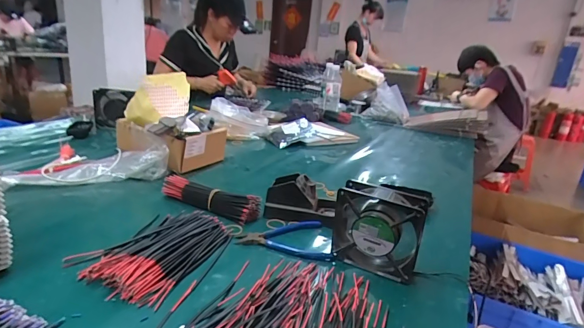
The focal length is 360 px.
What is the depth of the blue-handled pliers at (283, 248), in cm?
57.3
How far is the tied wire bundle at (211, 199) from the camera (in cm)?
66.7
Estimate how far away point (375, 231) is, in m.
0.493
